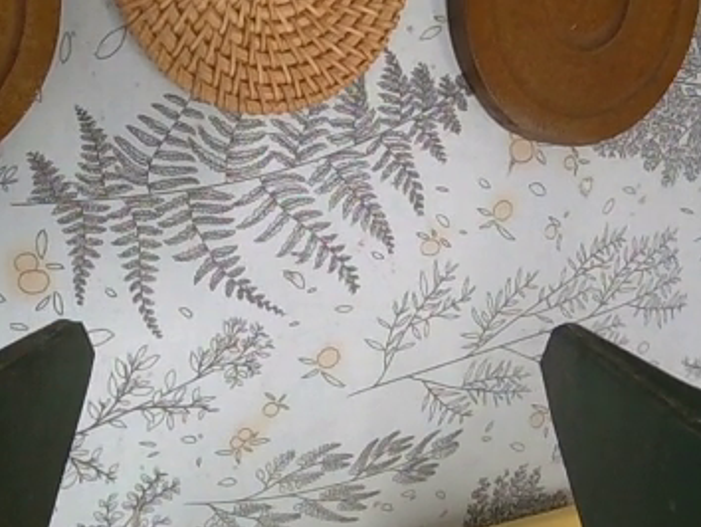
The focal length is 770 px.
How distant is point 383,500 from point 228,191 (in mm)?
142

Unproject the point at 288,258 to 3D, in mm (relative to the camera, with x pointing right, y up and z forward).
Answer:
(-22, 2, 266)

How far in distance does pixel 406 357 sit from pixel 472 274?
0.041m

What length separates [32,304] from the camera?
0.234 m

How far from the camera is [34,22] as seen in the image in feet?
0.672

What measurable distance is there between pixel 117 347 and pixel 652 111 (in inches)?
9.10

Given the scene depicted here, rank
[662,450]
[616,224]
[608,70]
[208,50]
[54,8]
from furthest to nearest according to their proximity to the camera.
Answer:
[616,224] → [608,70] → [208,50] → [54,8] → [662,450]

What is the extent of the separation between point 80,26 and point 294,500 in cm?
18.2

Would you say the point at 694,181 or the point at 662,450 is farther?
the point at 694,181

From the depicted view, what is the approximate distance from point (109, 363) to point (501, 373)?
0.516ft

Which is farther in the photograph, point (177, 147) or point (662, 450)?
point (177, 147)

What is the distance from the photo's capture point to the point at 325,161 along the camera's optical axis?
263 millimetres

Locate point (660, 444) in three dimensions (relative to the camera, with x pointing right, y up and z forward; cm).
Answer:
(4.0, -2.3, 10.1)

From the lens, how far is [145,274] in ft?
0.808

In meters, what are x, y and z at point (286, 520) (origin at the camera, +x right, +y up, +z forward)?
(-0.024, -0.097, 0.293)

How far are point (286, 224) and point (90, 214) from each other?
0.212 feet

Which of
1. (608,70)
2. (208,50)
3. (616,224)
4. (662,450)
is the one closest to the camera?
(662,450)

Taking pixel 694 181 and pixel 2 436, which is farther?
pixel 694 181

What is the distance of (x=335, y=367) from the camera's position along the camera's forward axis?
285 millimetres

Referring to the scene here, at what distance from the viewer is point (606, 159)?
315mm

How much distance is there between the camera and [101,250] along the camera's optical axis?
0.238 metres

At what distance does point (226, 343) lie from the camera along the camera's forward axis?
0.867ft

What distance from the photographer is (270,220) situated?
260mm
